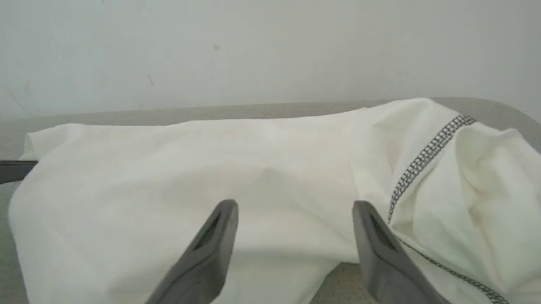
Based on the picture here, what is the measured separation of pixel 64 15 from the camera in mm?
480

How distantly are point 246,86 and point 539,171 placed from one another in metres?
0.447

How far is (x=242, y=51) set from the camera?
1.609 feet

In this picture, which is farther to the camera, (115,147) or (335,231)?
(115,147)

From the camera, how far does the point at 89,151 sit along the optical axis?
8.10 inches

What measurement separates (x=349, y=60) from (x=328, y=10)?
0.270 feet

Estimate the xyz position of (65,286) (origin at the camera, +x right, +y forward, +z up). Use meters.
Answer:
(-0.096, 0.144, -0.063)

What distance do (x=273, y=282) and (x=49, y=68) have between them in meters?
0.569

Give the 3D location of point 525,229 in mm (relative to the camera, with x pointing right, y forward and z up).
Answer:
(106, 115, -32)

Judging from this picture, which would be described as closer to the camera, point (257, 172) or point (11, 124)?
point (257, 172)

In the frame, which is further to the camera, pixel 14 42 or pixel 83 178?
pixel 14 42

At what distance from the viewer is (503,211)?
0.403 ft

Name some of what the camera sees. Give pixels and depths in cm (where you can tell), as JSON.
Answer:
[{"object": "garment", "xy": [273, 153]}, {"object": "pale wall", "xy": [299, 24], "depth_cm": 45.9}]

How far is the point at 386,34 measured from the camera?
0.455m

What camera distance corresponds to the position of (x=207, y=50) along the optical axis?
19.45 inches

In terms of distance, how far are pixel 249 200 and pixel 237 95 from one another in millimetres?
392

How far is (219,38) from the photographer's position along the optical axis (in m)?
0.482

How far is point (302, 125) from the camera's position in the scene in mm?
257
